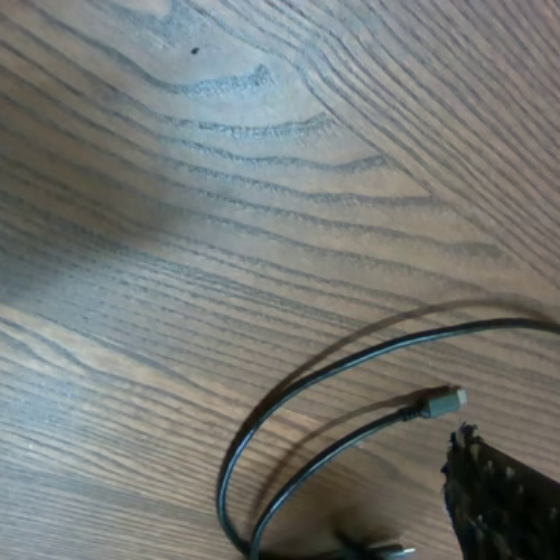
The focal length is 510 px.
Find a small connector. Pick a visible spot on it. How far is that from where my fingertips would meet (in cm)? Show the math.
Where the fingertips would meet: at (203, 459), depth ≈ 9.5 cm
Small connector: at (447, 402), depth ≈ 27.2 cm
Forward = object depth - fingertip depth = 27.2 - 9.5 = 17.7 cm
Right of the fingertips ≈ 13.0 cm
Down from the fingertips ≈ 3.2 cm
Straight-line distance = √(forward² + right² + down²) = √(17.7² + 13.0² + 3.2²) = 22.2 cm
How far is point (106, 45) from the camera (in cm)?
16.0
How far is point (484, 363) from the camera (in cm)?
26.9
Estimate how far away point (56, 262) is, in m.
0.186
